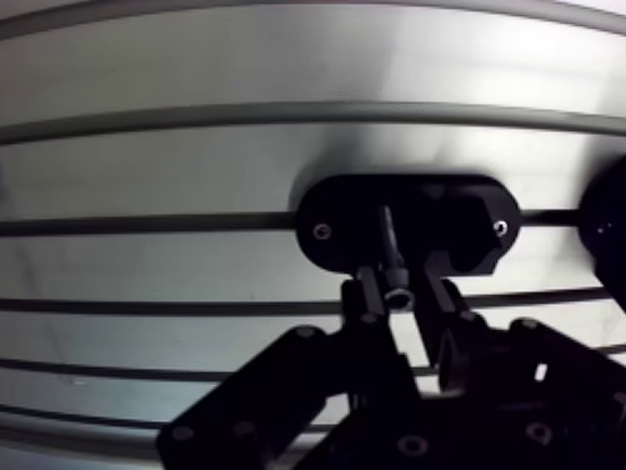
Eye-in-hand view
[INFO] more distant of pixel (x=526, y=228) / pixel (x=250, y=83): pixel (x=526, y=228)
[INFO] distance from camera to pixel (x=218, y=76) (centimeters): 18
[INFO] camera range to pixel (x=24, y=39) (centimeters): 17
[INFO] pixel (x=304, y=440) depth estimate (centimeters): 30
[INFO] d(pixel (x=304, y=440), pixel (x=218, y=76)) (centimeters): 23
